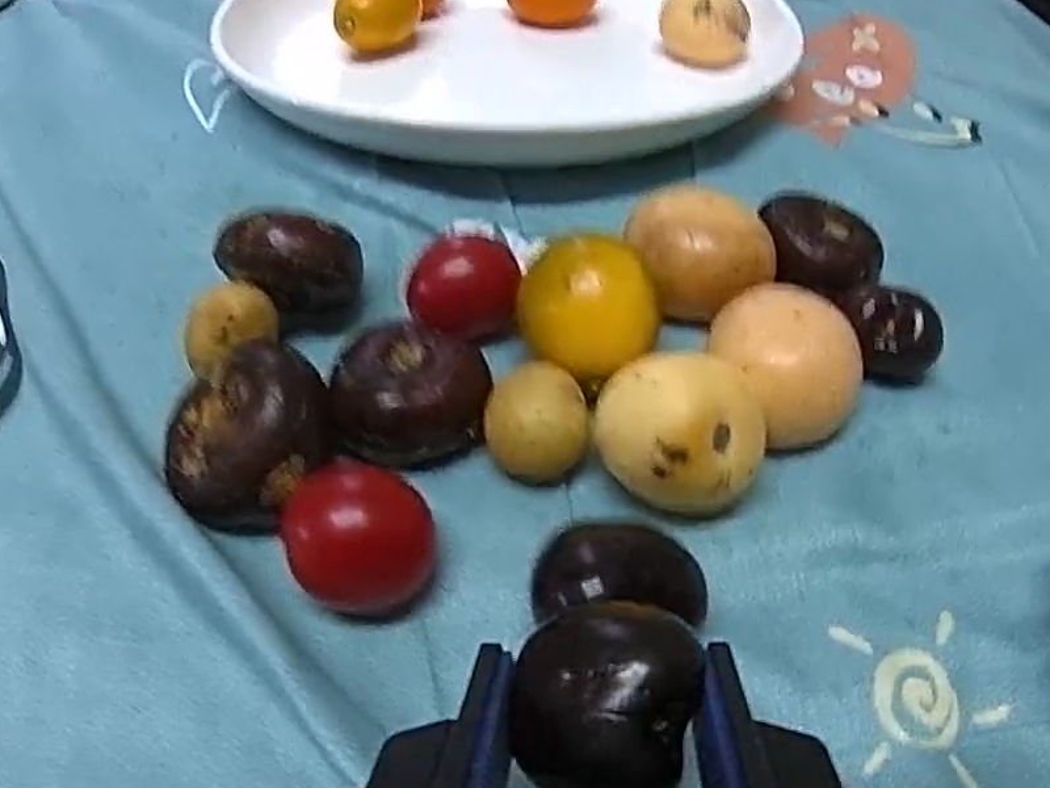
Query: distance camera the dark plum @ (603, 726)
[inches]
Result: 4.2 inches
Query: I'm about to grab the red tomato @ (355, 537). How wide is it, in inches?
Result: 1.3 inches
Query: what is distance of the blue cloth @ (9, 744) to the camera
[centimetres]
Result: 13.9 centimetres
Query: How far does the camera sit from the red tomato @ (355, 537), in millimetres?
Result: 158 millimetres
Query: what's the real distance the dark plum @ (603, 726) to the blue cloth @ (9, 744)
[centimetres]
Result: 14.1 centimetres
